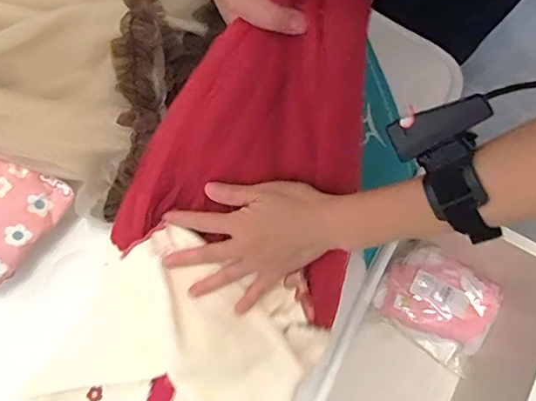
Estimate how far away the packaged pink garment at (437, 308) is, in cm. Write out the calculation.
Opposite edges: (386, 272), (486, 336)
Physical size ~ 21.1 cm
Size in pixels = sqrt((486 - 386)**2 + (336 - 272)**2) = 119 px
Focal length ~ 490 px
Distance = focal length * physical size / size in pixels = 490 * 21.1 / 119 = 86.9 cm
